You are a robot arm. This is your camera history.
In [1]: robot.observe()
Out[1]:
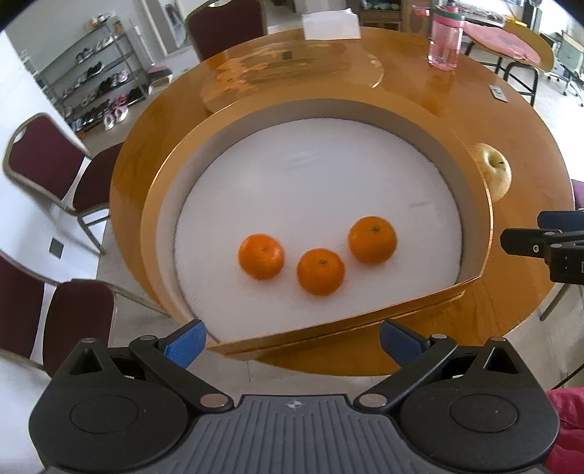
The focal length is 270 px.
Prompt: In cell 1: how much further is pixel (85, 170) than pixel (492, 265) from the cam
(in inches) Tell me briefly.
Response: Close to 30.5 in.

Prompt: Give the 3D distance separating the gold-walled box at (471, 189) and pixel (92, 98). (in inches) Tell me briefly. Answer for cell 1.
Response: roughly 130.6 in

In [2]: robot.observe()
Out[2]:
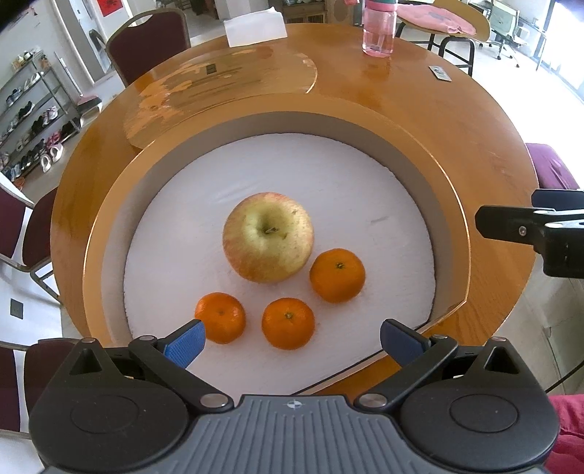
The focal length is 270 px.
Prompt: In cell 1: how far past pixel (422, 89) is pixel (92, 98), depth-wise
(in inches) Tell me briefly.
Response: My estimate is 58.3 in.

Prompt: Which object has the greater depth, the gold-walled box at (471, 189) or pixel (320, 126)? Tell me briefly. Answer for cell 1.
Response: The more distant is pixel (320, 126).

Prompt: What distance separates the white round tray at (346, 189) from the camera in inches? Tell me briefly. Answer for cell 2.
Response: It's about 11.8 in away.

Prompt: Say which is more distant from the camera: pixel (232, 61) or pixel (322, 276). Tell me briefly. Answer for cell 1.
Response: Pixel (232, 61), I'd say.

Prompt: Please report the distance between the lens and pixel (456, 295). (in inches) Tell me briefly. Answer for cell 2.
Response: About 7.3 in from the camera.

